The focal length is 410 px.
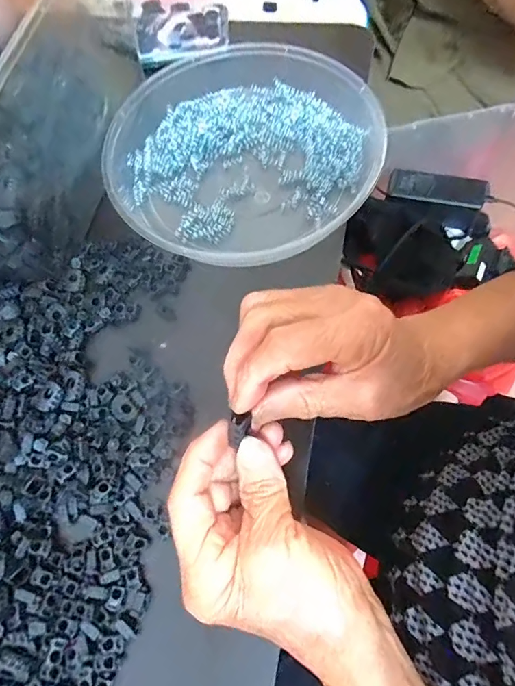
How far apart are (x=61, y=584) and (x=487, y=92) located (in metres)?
0.87

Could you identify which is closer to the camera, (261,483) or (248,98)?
(261,483)

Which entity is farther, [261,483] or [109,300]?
[109,300]

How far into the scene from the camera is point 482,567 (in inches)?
10.22

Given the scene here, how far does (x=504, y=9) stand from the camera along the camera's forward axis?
54.6 cm

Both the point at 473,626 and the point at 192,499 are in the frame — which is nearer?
the point at 192,499

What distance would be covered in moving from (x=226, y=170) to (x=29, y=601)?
0.36 m

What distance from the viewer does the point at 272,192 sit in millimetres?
359

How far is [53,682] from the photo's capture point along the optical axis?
0.777ft

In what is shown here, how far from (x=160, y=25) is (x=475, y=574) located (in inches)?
23.08

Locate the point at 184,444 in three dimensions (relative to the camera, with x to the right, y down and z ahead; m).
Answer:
(-0.051, 0.071, 0.284)

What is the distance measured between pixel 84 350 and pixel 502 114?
61.7cm

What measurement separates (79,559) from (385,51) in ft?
2.74

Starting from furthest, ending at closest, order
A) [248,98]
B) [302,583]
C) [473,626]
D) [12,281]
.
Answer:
[248,98] > [12,281] > [473,626] > [302,583]

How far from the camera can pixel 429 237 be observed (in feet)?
1.73

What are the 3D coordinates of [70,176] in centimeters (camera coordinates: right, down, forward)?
(-15.3, -13.6, 33.2)

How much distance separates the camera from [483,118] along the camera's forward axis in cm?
55.7

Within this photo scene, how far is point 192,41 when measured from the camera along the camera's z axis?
16.96 inches

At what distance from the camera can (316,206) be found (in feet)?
1.13

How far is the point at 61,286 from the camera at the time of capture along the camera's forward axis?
33.4 cm

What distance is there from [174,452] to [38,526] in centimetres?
10.0

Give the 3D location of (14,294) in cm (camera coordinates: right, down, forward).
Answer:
(-18.8, -3.8, 31.5)

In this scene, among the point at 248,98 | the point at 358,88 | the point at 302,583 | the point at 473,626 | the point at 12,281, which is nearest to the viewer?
the point at 302,583
